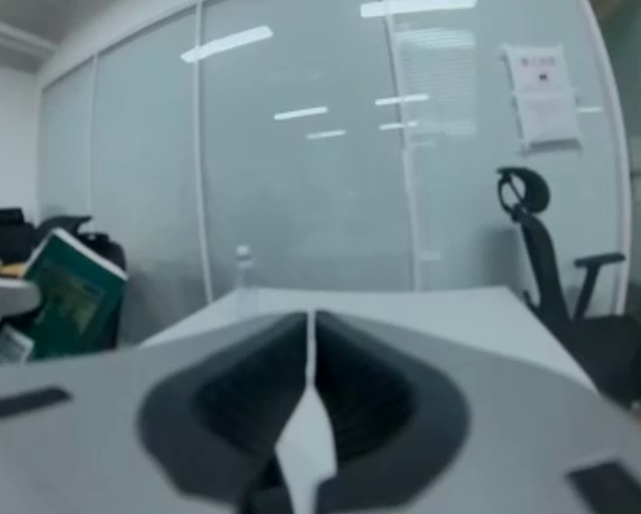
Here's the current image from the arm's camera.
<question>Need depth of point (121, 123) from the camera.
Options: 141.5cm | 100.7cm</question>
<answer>141.5cm</answer>
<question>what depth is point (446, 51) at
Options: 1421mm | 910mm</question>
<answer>910mm</answer>
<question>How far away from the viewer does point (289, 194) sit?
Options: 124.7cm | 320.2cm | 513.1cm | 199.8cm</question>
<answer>124.7cm</answer>
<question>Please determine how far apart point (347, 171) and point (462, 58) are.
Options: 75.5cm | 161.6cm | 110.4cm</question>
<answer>75.5cm</answer>
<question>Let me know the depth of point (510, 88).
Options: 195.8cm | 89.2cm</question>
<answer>89.2cm</answer>
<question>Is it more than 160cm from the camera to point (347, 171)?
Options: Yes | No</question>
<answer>No</answer>
